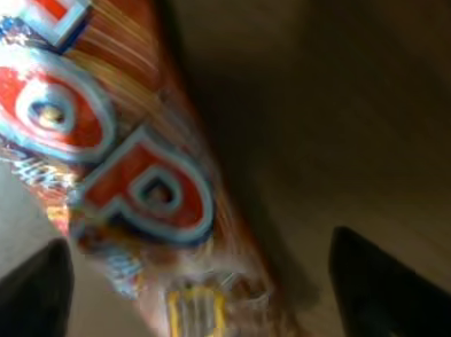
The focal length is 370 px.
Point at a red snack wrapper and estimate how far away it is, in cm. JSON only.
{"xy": [15, 4], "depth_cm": 6.9}
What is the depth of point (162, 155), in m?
0.088
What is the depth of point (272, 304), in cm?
11.8
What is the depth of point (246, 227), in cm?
11.3
